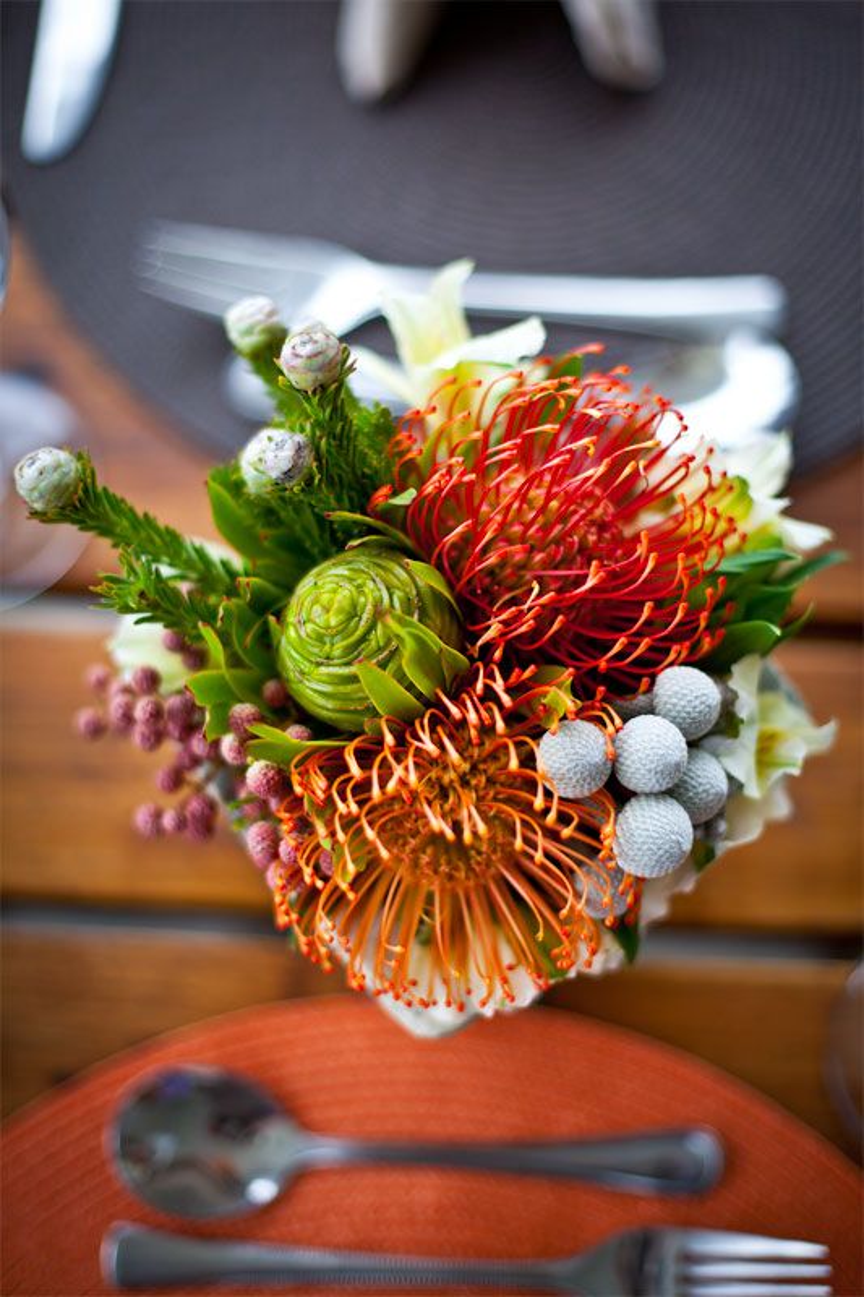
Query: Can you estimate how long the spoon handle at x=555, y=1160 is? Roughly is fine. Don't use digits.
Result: One hundred twenty-two millimetres
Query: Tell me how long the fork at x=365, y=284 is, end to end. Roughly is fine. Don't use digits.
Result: Two hundred twelve millimetres
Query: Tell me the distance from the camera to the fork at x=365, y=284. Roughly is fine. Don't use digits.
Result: Five hundred twenty millimetres
